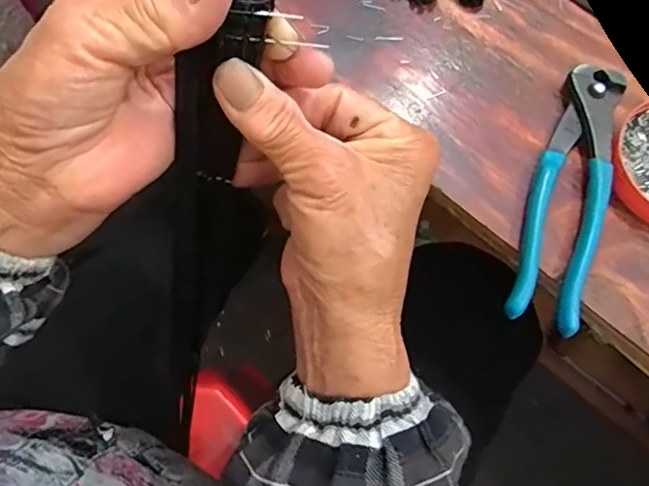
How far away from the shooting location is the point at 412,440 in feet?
0.72

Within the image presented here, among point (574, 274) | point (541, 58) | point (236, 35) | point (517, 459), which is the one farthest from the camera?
point (517, 459)

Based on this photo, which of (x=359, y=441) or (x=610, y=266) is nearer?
(x=359, y=441)

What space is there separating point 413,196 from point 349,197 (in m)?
0.03

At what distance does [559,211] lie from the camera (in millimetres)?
317

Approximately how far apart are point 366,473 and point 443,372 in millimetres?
292

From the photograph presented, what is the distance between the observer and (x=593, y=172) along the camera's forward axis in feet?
1.04

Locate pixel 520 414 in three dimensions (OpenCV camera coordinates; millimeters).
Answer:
(368, 323, 1043)

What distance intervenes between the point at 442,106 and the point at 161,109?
0.586 ft

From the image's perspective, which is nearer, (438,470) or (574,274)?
(438,470)

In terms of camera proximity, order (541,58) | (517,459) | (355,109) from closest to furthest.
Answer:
(355,109) < (541,58) < (517,459)

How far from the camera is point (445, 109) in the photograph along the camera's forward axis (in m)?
0.34

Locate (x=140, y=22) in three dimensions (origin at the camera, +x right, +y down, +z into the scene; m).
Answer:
(-0.062, -0.074, 0.186)

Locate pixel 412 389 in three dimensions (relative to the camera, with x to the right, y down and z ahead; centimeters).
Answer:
(3.7, 6.2, 23.4)

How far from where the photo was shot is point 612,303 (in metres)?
0.30

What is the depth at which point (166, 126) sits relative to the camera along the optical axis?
23.6 centimetres

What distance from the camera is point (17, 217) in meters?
0.21

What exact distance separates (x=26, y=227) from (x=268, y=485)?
14.0cm

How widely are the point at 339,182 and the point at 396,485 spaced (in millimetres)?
116

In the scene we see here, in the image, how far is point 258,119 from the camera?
214mm

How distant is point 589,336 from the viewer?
1087 mm
